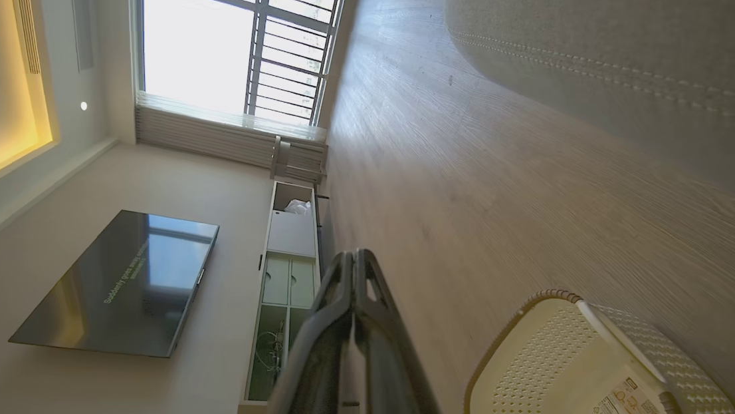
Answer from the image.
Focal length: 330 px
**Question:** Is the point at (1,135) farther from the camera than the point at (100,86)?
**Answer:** No

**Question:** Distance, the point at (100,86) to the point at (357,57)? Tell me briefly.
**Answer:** Approximately 2.36 m.

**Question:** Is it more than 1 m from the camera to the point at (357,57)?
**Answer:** Yes

